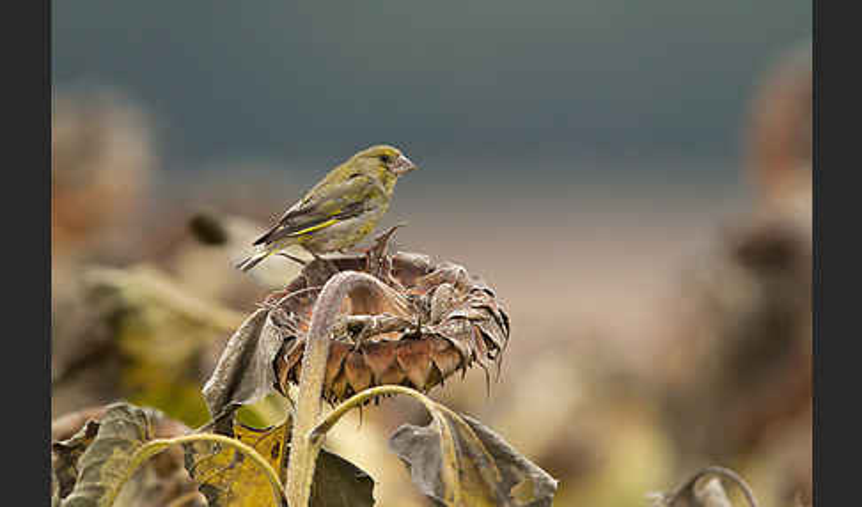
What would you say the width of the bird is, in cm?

5.9 centimetres

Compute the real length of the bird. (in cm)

16.7 centimetres

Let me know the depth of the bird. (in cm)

134.0 centimetres

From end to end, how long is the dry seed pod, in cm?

17.8 centimetres

